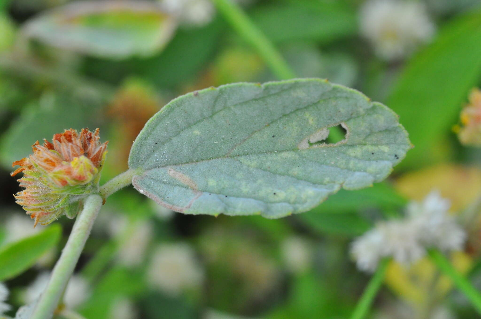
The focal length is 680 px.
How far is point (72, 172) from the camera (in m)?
0.07
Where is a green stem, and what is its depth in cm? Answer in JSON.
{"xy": [117, 183], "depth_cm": 7.8}
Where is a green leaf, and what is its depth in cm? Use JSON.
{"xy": [263, 148], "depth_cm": 7.7}
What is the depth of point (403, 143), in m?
0.07
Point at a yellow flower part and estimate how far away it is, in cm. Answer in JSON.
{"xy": [60, 174], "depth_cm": 7.4}
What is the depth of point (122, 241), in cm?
13.7
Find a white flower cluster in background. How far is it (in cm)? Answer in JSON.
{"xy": [411, 235], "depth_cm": 11.1}
